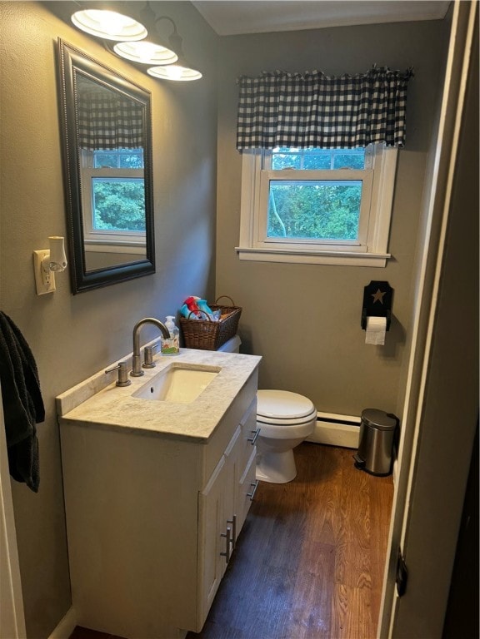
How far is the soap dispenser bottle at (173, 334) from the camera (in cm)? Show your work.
Edge pixels: (170, 315), (170, 354)
Actual span ≈ 18.8 cm
Span in pixels = 354 - 315 = 39 px
Focal length ≈ 440 px
Distance from the camera = focal length * actual span / span in pixels = 440 * 18.8 / 39 = 212.1 cm
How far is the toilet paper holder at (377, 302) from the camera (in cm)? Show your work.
Edge pixels: (369, 282), (364, 330)
Actual span ≈ 30.1 cm
Span in pixels = sqrt((369 - 364)^2 + (330 - 282)^2) = 48 px
Distance from the camera = focal length * actual span / span in pixels = 440 * 30.1 / 48 = 275.9 cm
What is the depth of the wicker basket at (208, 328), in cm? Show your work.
Edge pixels: (179, 323), (239, 323)
Actual span ≈ 32.6 cm
Span in pixels = 239 - 179 = 60 px
Distance from the camera = focal length * actual span / span in pixels = 440 * 32.6 / 60 = 239.1 cm
